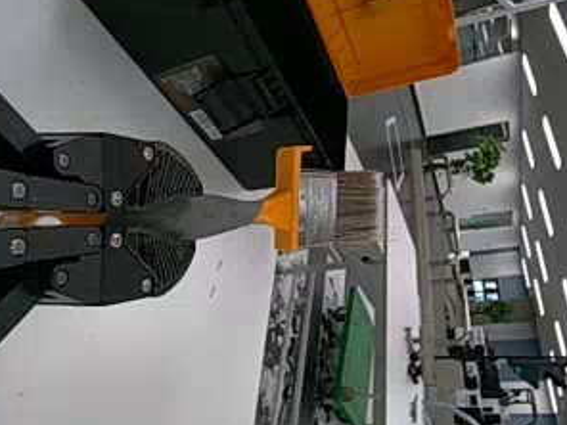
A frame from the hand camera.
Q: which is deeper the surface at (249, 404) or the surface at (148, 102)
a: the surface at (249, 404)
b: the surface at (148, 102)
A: a: the surface at (249, 404)
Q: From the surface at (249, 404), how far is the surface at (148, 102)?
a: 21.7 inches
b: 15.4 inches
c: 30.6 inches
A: b: 15.4 inches
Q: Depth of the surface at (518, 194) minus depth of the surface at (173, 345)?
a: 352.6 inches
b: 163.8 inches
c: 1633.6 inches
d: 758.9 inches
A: a: 352.6 inches
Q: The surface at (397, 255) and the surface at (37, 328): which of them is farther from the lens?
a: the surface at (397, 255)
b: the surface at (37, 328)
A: a: the surface at (397, 255)
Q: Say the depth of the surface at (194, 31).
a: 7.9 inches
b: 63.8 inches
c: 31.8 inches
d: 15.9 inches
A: d: 15.9 inches
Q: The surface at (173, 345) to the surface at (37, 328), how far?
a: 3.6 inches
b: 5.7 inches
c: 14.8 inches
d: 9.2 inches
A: b: 5.7 inches
